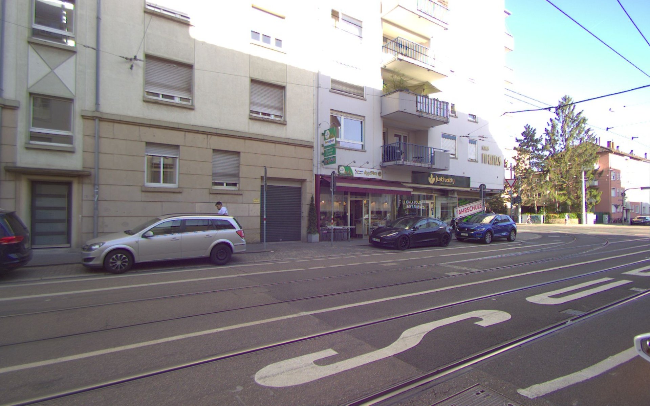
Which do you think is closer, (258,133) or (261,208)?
(261,208)

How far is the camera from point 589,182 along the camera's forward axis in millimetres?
59458

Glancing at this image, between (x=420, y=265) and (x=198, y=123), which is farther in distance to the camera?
(x=198, y=123)

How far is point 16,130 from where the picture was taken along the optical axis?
34.8 ft

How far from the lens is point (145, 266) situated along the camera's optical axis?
368 inches

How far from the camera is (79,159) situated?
452 inches

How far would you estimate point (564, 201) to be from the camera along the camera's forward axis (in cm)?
5456

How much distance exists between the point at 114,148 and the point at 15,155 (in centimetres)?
267

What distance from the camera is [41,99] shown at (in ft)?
42.5

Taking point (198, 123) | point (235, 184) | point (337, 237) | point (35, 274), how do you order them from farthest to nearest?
point (337, 237) > point (235, 184) > point (198, 123) > point (35, 274)

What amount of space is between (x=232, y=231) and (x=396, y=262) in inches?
202

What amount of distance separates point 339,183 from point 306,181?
1608 mm

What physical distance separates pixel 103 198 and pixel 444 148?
63.9 feet

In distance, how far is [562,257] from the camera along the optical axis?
10483 mm

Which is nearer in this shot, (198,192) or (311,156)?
(198,192)

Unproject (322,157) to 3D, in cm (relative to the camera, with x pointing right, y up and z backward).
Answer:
(-28, 237, -1699)

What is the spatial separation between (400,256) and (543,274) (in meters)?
4.34

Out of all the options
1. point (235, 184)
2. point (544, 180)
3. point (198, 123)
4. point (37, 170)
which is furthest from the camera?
point (544, 180)

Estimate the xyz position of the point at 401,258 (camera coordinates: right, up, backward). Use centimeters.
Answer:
(235, -163, -1058)

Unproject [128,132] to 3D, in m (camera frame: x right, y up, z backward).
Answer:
(-7.33, 2.57, -12.28)

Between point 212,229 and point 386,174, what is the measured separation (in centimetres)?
1187

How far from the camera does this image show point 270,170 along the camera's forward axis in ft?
50.5

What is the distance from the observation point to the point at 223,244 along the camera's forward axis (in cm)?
1036
